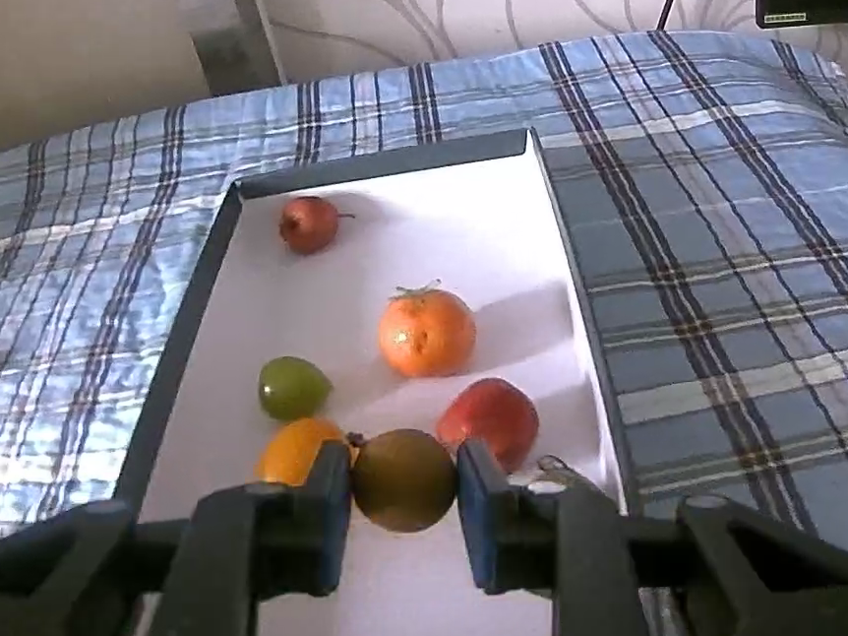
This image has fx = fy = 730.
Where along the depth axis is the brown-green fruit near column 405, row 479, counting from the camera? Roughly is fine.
About 13 cm from the camera.
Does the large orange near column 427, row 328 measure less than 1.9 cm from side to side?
No
